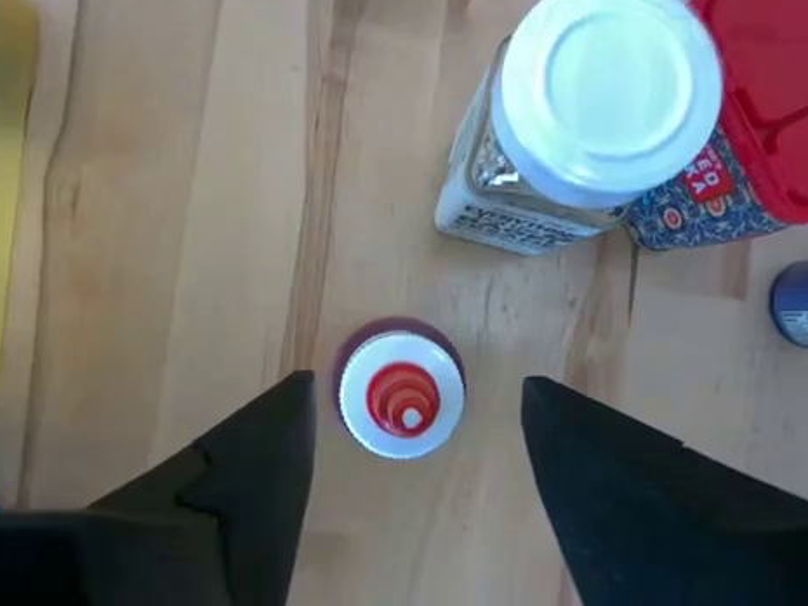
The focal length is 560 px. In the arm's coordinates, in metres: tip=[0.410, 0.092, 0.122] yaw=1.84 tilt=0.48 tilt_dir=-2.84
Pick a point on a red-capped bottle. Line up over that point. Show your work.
Red-capped bottle: pixel (400, 393)
Spot straight below the gripper: (419, 395)
Offset right in the image ~ -0.004 m
Offset up in the image ~ 0.001 m
Image right, in the arm's axes = (cos(yaw), sin(yaw)) = (cos(1.84), sin(1.84)) = (-0.266, 0.964)
Image up, in the arm's axes = (-sin(yaw), cos(yaw)) = (-0.964, -0.266)
Move = offset right * image right + offset up * image up = -0.004 * (-0.266, 0.964) + 0.001 * (-0.964, -0.266) = (0.000, -0.004) m
Goal = tip + move = (0.410, 0.092) + (0.000, -0.004) = (0.410, 0.088) m
Distance to move = sqrt(0.000**2 + (-0.004)**2) = 0.004 m
Lined up before the move (within 0.02 m)? 0.004 < 0.02, so yes
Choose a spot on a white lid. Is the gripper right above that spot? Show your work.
White lid: pixel (582, 110)
Spot straight below the gripper: (419, 395)
Offset right in the image ~ 0.033 m
Offset up in the image ~ 0.056 m
Image right, in the arm's axes = (cos(yaw), sin(yaw)) = (cos(1.84), sin(1.84)) = (-0.266, 0.964)
Image up, in the arm's axes = (-sin(yaw), cos(yaw)) = (-0.964, -0.266)
Move = offset right * image right + offset up * image up = 0.033 * (-0.266, 0.964) + 0.056 * (-0.964, -0.266) = (-0.063, 0.017) m
Goal = tip + move = (0.410, 0.092) + (-0.063, 0.017) = (0.347, 0.109) m
Distance to move = sqrt((-0.063)**2 + 0.017**2) = 0.065 m
Lined up (within 0.02 m)? 0.065 >= 0.02, so no
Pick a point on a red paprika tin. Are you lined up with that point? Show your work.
Red paprika tin: pixel (782, 103)
Spot straight below the gripper: (419, 395)
Offset right in the image ~ 0.093 m
Offset up in the image ~ 0.070 m
Image right, in the arm's axes = (cos(yaw), sin(yaw)) = (cos(1.84), sin(1.84)) = (-0.266, 0.964)
Image up, in the arm's axes = (-sin(yaw), cos(yaw)) = (-0.964, -0.266)
Move = offset right * image right + offset up * image up = 0.093 * (-0.266, 0.964) + 0.070 * (-0.964, -0.266) = (-0.092, 0.071) m
Goal = tip + move = (0.410, 0.092) + (-0.092, 0.071) = (0.318, 0.163) m
Distance to move = sqrt((-0.092)**2 + 0.071**2) = 0.116 m
Lined up (within 0.02 m)? 0.116 >= 0.02, so no
